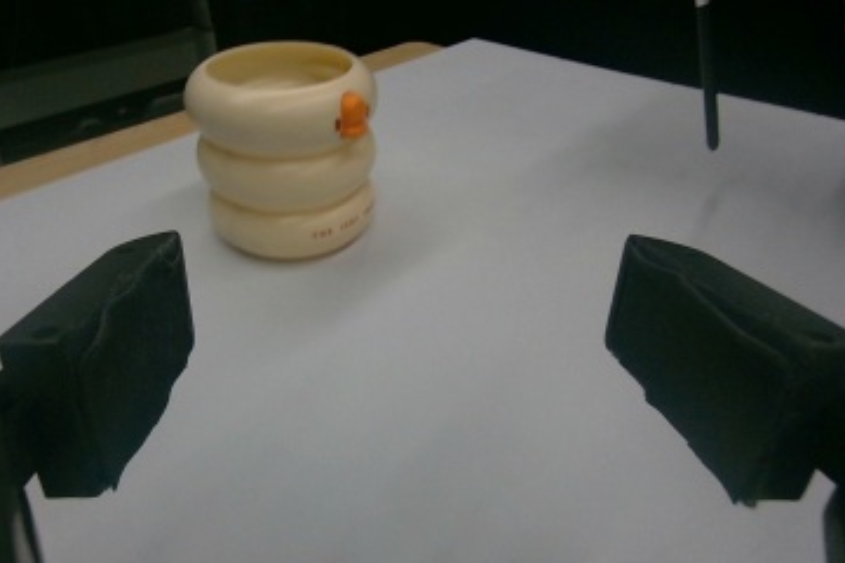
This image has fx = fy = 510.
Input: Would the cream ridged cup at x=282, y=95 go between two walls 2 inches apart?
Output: Nope.
